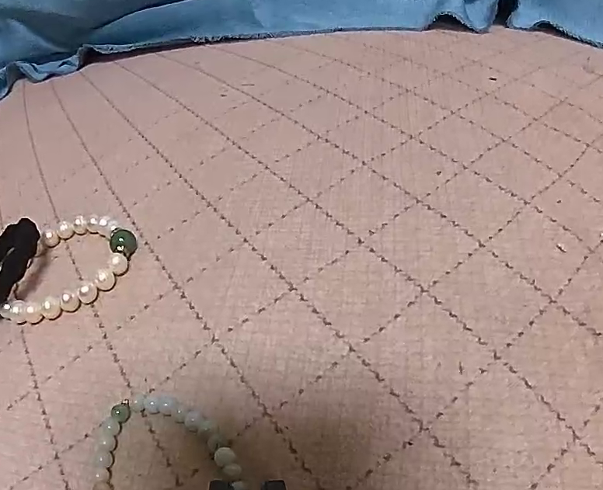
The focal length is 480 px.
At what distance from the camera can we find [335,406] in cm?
13.2

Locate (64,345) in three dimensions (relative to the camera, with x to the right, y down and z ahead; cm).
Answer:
(-9.3, 3.6, 16.7)

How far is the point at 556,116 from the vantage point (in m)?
0.235

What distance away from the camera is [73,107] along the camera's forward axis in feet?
1.210

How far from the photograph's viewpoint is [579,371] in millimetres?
126

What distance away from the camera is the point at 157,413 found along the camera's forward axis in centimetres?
13.8

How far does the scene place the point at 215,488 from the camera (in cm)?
9.6

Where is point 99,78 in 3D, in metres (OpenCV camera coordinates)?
(-0.186, -0.174, 0.419)

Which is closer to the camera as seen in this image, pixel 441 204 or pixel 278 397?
pixel 278 397

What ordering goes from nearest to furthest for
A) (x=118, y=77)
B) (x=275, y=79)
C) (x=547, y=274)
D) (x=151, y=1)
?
(x=547, y=274) → (x=275, y=79) → (x=118, y=77) → (x=151, y=1)

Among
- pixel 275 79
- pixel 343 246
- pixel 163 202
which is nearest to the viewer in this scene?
pixel 343 246

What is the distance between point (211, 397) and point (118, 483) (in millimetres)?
40

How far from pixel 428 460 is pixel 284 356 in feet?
0.184

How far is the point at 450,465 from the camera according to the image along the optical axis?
0.112 metres

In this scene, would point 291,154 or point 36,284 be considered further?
point 291,154

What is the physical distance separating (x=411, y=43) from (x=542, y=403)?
11.35 inches

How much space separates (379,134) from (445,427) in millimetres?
156

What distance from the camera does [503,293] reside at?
153 mm

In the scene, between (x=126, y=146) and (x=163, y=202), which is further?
(x=126, y=146)

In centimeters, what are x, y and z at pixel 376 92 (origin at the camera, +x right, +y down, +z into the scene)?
(4.5, -9.2, 27.2)

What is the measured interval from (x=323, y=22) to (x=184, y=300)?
311 mm

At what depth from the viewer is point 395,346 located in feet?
0.475
